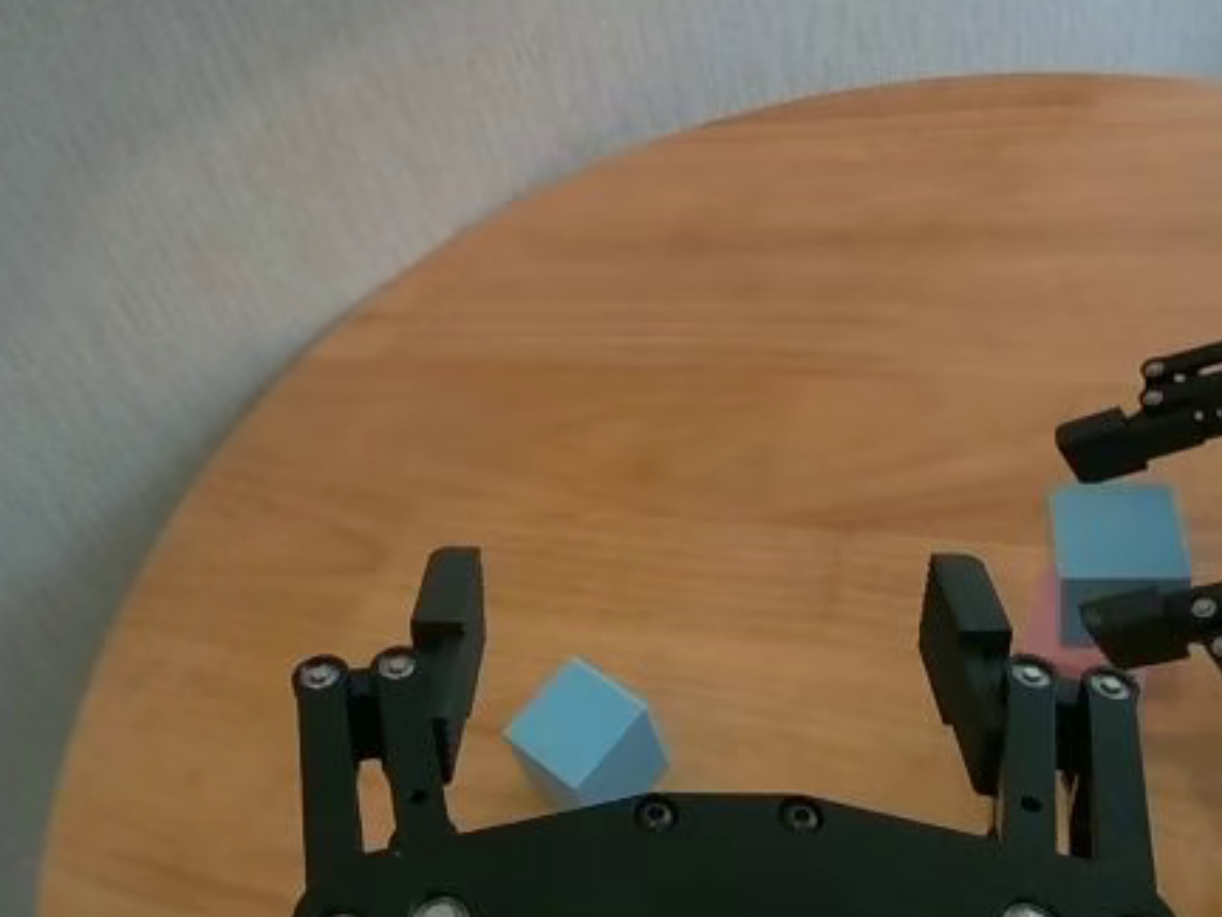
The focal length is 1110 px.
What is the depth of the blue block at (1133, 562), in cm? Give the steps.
True span ≈ 3.0 cm
Endpoints: (1057, 567), (1187, 559)
Span in pixels = √((1187 - 1057)² + (567 - 559)²) = 130 px
Depth = focal length · true span / span in pixels = 1110 · 3.0 / 130 = 25.6 cm
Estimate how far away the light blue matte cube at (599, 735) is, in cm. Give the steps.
True span ≈ 3.5 cm
Endpoints: (543, 792), (635, 700)
Span in pixels = √((635 - 543)² + (792 - 700)²) = 130 px
Depth = focal length · true span / span in pixels = 1110 · 3.5 / 130 = 29.9 cm
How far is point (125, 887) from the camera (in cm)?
32.8
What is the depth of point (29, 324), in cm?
44.8
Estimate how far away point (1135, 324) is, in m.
0.412
